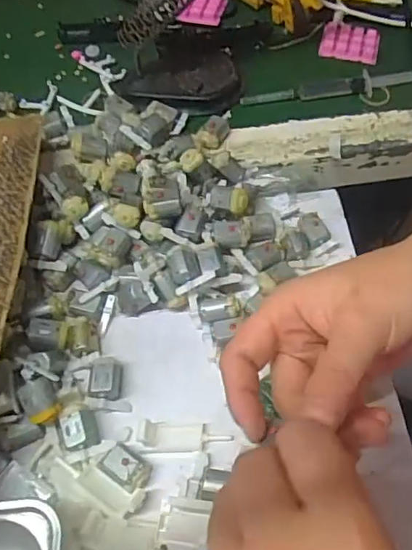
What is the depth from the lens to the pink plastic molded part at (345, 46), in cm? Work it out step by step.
Opposite edges: (320, 38), (379, 48)
Actual size across the view ~ 6.2 cm
Size in pixels = sqrt((379 - 320)**2 + (48 - 38)**2) = 60 px
Focal length ~ 530 px
Distance = focal length * actual size / size in pixels = 530 * 6.2 / 60 = 54.8 cm
